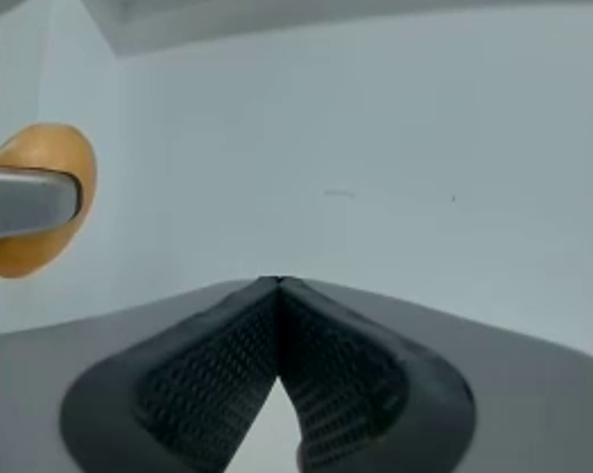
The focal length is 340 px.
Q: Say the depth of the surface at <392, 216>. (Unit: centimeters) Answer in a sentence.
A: Its depth is about 51.2 centimetres.
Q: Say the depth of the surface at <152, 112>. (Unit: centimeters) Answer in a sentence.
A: Its depth is about 67.1 centimetres.
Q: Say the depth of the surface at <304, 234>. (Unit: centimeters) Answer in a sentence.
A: Its depth is about 57.8 centimetres.
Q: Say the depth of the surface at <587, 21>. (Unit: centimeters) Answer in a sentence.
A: Its depth is about 32.6 centimetres.
